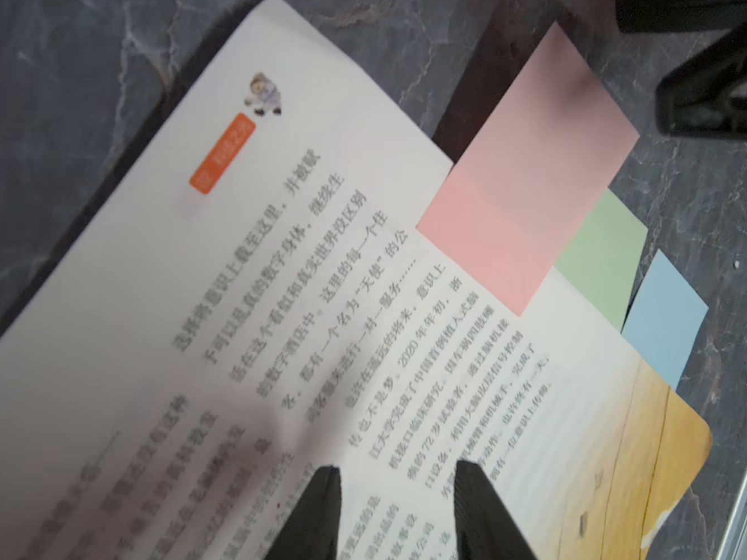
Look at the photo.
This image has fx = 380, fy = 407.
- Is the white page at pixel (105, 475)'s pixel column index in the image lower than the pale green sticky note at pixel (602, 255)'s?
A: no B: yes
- B
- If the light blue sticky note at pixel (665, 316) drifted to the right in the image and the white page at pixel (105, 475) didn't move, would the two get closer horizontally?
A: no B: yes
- A
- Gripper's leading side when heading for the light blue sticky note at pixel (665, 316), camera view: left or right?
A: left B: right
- B
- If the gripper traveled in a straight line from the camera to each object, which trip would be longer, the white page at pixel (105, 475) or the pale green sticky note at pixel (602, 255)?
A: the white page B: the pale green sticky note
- B
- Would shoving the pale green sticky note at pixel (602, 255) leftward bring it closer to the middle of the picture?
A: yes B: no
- A
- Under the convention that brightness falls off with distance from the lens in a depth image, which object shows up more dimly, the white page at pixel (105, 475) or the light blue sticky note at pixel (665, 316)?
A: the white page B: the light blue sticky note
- B
